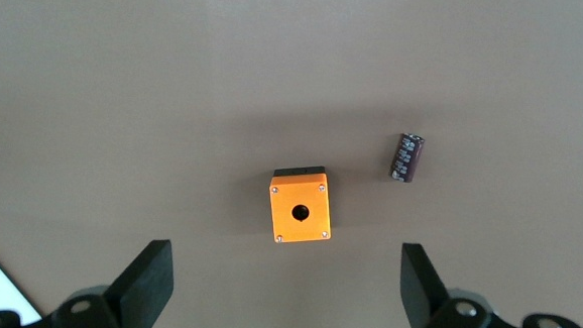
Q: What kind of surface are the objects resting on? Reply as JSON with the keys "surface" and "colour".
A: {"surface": "plain flat surface", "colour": "greyish beige"}
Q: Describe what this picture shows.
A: An orange box with a round hole in its face and a small dark cylinder with pale printing sit on a plain surface, with two black gripper fingers at the bottom edge.
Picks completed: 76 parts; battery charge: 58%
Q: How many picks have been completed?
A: 76 parts have been picked.
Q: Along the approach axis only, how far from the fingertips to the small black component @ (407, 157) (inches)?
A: 13.8in
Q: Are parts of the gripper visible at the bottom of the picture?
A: Yes, two dark gripper fingers can be seen there.
